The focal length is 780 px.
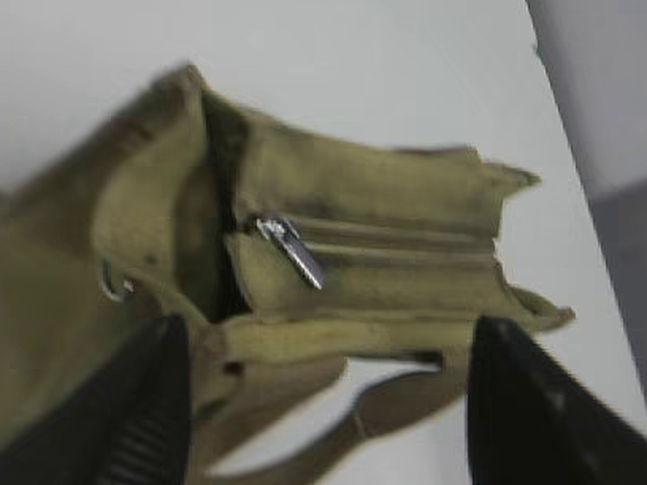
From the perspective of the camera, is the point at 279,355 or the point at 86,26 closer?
the point at 279,355

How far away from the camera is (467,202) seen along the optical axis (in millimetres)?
362

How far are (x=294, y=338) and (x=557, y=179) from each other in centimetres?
64.2

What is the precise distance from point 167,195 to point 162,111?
3.4cm

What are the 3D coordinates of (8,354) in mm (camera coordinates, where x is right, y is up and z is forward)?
(-134, -47, 339)

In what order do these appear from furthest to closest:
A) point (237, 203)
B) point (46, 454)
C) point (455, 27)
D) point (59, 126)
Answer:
point (455, 27), point (59, 126), point (237, 203), point (46, 454)

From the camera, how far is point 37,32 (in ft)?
1.471

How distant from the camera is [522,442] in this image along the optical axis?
0.098 meters

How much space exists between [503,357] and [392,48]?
615mm

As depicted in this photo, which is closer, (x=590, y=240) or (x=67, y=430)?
(x=67, y=430)

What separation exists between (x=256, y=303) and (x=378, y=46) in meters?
0.478

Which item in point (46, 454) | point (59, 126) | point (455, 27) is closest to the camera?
point (46, 454)

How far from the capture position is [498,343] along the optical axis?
0.110 m

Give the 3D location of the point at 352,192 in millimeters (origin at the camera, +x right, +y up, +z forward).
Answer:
(11, 19, 295)

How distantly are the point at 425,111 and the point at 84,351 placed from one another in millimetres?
466

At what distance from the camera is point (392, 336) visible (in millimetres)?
298

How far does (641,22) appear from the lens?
0.867 metres

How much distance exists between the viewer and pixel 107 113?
464 mm

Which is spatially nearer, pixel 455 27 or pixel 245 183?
pixel 245 183

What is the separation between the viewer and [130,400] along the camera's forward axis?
92 millimetres

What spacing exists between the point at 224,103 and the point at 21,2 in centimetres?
27.8

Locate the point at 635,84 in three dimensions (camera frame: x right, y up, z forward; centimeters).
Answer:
(35.4, 18.0, 88.2)

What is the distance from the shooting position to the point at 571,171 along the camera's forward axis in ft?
2.835
